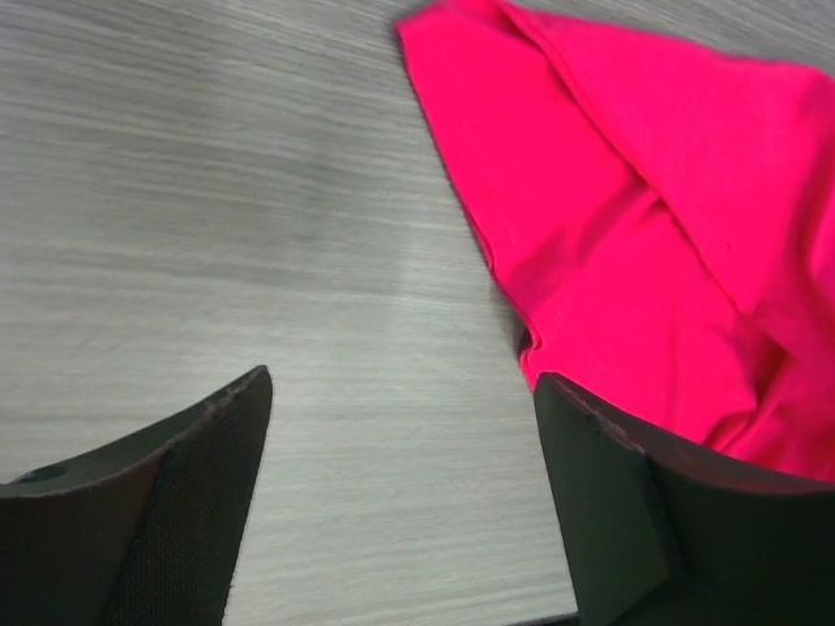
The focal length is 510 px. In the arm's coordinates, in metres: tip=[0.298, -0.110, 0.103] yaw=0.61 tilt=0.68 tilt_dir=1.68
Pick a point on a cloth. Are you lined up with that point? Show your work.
Cloth: at (642, 176)
Spot straight below the gripper: (334, 299)
Offset right in the picture ≈ 0.163 m
Offset up in the picture ≈ 0.054 m
Picture right, in the arm's axes = (cos(yaw), sin(yaw)) = (cos(0.61), sin(0.61)) = (0.820, 0.573)
Picture up, in the arm's axes = (-sin(yaw), cos(yaw)) = (-0.573, 0.820)
Move = offset right × picture right + offset up × picture up = 0.163 × (0.820, 0.573) + 0.054 × (-0.573, 0.820) = (0.103, 0.138) m
Goal = tip + move = (0.298, -0.110) + (0.103, 0.138) = (0.401, 0.028) m
Length of the move = √(0.103² + 0.138²) = 0.172 m
Lined up (within 0.02 m)? 0.172 ≥ 0.02, so no
